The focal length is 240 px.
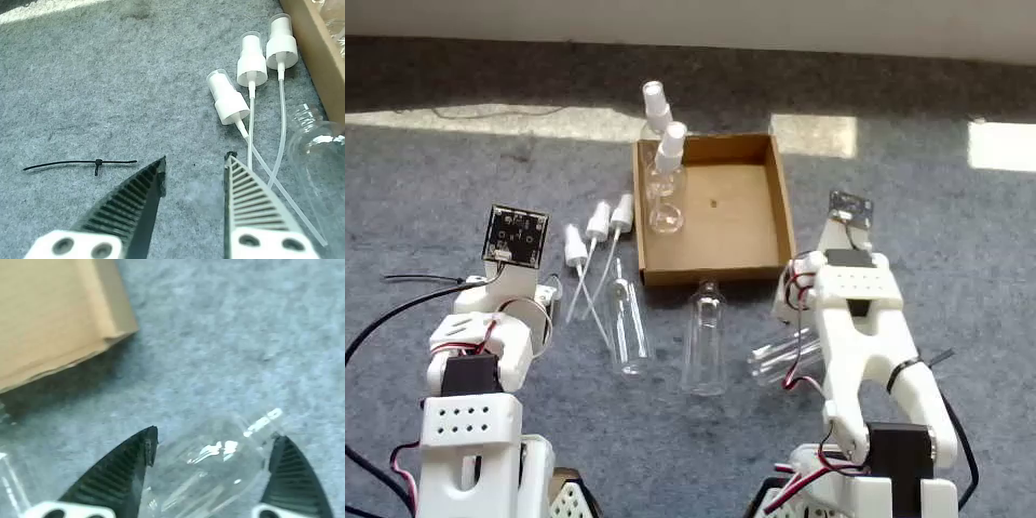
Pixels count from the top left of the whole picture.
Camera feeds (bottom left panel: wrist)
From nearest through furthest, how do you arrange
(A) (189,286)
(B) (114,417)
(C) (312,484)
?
1. (C) (312,484)
2. (A) (189,286)
3. (B) (114,417)

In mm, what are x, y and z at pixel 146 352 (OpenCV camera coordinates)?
(-16, -19, 124)

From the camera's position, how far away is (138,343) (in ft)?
0.402

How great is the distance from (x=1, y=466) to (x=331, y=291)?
206 millimetres

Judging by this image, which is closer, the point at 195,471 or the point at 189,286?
the point at 189,286

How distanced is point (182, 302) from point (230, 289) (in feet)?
0.074

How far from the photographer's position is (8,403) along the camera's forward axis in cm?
13.7

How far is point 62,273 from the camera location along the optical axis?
11.3cm

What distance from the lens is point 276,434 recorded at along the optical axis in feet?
0.439

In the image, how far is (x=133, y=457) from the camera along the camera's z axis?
10.1 cm

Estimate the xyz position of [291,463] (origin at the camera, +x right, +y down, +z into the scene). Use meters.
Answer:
(0.045, 0.030, 0.097)

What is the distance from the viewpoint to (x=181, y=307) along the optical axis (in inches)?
4.56

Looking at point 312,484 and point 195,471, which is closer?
point 312,484

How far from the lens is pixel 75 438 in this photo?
0.142m

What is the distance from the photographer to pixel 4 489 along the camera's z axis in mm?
156

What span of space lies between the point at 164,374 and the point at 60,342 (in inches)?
2.16

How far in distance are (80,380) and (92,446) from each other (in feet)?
0.133
